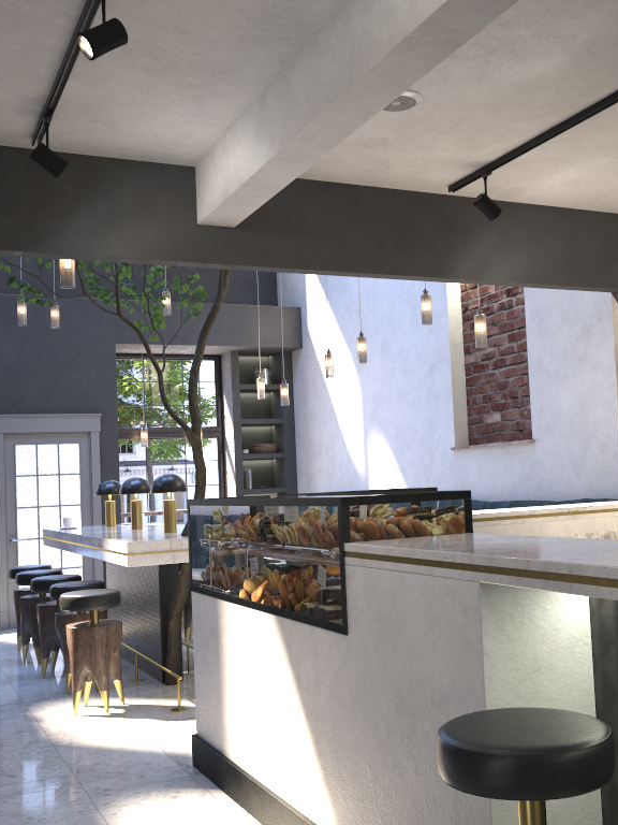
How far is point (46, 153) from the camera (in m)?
4.044
